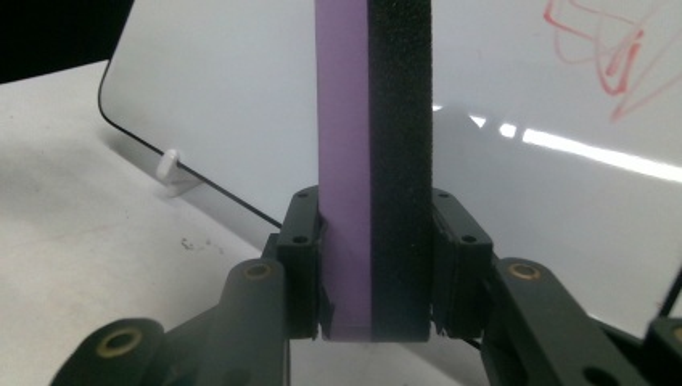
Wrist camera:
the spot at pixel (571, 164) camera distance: 14.6 centimetres
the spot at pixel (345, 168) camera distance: 7.4 centimetres
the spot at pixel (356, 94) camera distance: 7.2 centimetres
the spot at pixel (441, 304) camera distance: 6.9 centimetres
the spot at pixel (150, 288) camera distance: 19.8 centimetres
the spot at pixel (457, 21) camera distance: 17.3 centimetres
